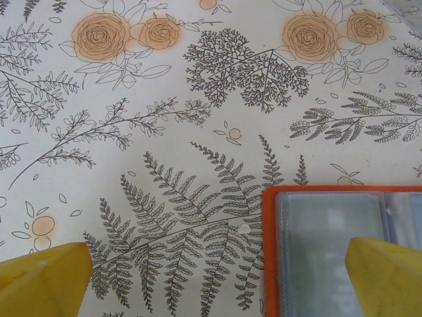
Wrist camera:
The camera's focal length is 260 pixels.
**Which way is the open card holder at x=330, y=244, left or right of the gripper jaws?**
Right.

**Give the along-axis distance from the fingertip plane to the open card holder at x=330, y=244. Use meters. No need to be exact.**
0.04 m.

